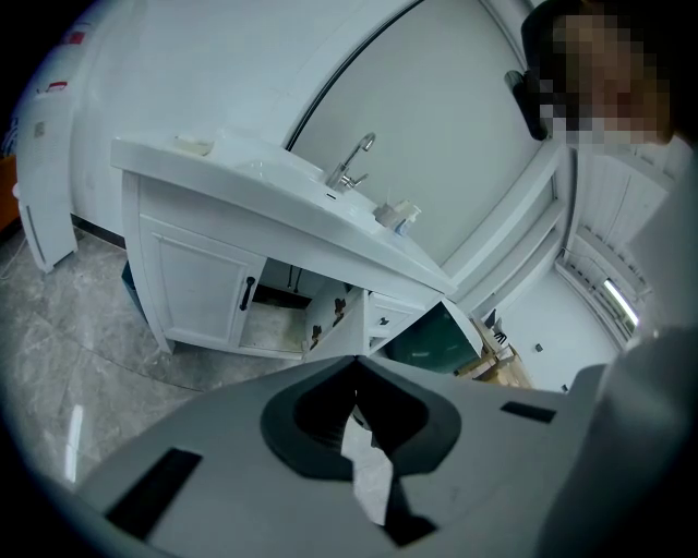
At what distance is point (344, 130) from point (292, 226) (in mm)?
711

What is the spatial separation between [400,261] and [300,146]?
0.717 meters

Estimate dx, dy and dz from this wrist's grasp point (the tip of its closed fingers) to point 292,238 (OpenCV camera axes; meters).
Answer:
(-0.122, -0.129, 0.192)

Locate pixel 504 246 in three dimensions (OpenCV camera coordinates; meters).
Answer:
(1.886, -0.378, 1.587)

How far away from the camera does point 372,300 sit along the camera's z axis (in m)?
0.479

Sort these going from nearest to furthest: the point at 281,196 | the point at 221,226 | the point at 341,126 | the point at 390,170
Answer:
the point at 281,196, the point at 221,226, the point at 341,126, the point at 390,170

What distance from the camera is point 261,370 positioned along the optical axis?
0.663 m

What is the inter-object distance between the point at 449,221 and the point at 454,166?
0.427 meters

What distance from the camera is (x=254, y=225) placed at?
0.263 metres

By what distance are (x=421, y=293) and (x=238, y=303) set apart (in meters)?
0.568

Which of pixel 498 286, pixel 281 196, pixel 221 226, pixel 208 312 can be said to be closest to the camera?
pixel 281 196

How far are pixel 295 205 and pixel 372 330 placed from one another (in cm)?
53.6

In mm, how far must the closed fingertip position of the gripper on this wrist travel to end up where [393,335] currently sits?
671

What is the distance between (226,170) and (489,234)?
5.754ft

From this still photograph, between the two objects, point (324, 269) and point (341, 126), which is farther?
point (341, 126)

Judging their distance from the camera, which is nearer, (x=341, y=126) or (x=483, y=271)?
(x=341, y=126)

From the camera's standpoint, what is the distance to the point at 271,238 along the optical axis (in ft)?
0.950

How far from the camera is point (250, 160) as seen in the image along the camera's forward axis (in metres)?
0.375

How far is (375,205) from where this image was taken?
0.788 m

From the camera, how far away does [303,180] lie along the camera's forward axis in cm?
55.2

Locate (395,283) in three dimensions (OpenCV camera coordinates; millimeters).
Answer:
(127, 20, 473)

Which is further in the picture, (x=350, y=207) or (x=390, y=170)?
(x=390, y=170)

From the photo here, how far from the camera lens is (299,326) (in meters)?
0.746

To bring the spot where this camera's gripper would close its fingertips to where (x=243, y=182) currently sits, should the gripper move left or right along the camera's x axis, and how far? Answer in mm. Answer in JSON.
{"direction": "left", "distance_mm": 163}

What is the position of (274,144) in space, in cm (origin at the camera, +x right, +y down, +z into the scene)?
(-30.2, -51.8, 49.9)

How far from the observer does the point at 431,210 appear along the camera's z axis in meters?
1.035

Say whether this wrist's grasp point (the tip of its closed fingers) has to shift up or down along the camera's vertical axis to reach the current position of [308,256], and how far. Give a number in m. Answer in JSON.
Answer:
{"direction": "up", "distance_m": 0.097}
